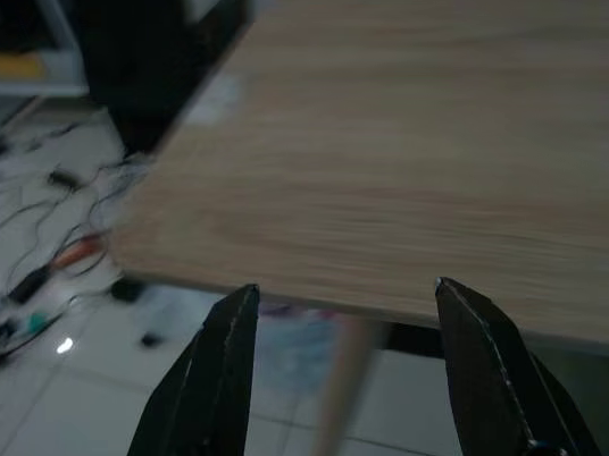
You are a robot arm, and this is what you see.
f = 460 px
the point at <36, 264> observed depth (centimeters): 112
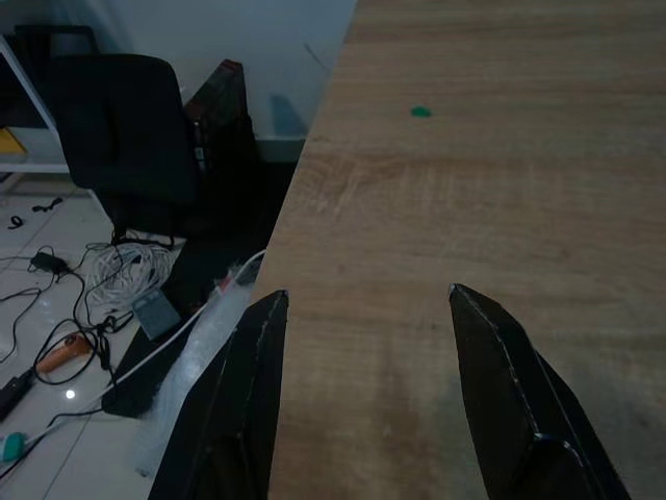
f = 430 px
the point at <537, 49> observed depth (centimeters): 33
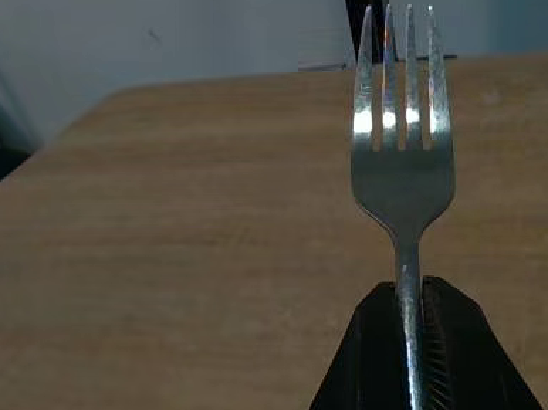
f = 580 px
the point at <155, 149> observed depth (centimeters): 47
